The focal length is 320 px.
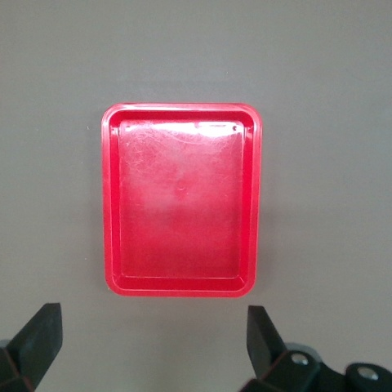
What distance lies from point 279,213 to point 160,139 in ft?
0.817

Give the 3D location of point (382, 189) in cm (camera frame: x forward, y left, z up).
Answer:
(57.3, -32.9, 1.2)

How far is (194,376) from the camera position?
610mm

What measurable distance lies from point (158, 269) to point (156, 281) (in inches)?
0.88

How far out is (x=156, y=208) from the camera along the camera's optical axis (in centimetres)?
56.3

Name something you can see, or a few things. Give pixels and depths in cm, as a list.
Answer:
- tray (180,200): 56.3 cm

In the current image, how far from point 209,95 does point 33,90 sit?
30.4 cm

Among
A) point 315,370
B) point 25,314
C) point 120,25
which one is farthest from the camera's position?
point 25,314

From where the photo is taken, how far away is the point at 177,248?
57.4 centimetres

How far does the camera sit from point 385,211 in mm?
579

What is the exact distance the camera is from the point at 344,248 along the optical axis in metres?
0.585

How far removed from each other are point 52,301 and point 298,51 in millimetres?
633

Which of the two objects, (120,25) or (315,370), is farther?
(120,25)

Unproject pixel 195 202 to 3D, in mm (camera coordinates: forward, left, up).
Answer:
(564, 1, -12)

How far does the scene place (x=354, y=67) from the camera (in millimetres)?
544

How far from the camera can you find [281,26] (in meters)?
0.532

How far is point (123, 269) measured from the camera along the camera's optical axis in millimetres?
573

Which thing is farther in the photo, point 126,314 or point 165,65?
point 126,314
